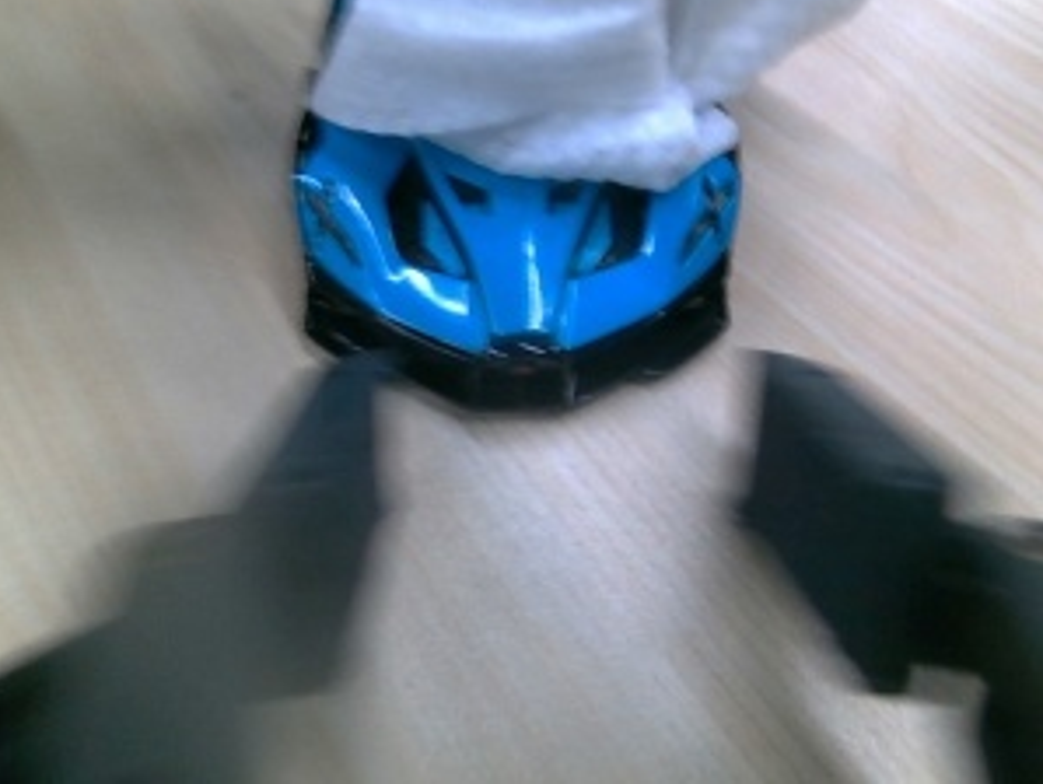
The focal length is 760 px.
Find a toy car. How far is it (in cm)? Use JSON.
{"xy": [533, 285], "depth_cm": 10.7}
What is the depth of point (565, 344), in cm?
10.7
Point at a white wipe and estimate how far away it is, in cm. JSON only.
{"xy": [558, 68], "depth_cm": 9.8}
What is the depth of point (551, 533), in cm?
10.7
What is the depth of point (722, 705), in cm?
9.5
